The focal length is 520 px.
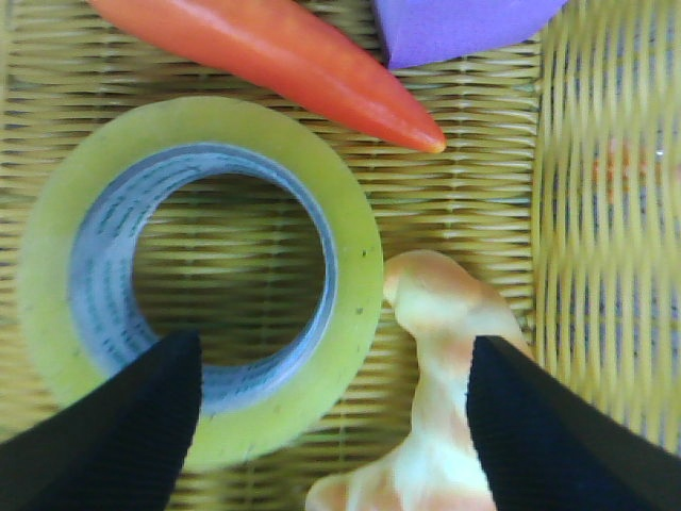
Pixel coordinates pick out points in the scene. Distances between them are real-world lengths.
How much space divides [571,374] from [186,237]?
157mm

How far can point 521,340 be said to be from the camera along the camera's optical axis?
19.1 cm

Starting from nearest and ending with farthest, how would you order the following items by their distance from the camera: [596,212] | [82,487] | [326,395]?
[82,487] → [326,395] → [596,212]

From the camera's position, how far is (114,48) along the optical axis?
8.28 inches

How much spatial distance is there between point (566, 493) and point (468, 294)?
0.383 ft

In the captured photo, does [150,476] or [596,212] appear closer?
[150,476]

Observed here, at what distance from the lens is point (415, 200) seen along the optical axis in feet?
0.705

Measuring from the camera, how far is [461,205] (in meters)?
0.213

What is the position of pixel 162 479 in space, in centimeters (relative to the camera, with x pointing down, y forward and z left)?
(4.2, 9.4, 3.1)

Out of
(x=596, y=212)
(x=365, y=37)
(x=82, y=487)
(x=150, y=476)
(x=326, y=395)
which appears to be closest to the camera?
(x=82, y=487)

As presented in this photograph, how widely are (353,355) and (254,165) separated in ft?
0.232

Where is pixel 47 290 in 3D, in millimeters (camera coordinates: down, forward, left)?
(15, 169, 93)

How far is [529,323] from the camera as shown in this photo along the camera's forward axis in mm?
209

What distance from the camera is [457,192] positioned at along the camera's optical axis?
8.38 inches

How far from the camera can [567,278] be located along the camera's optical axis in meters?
0.198

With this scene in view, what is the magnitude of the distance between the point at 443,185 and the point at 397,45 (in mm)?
59

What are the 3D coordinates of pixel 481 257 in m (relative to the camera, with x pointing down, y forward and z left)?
(0.006, 0.213, -0.058)

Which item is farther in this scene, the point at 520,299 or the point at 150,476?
the point at 520,299

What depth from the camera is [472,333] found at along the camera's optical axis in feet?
0.597

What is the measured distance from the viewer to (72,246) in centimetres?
17.1

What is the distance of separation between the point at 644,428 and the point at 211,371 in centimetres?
15.4

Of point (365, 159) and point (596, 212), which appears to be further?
point (365, 159)

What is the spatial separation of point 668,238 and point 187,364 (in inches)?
5.98
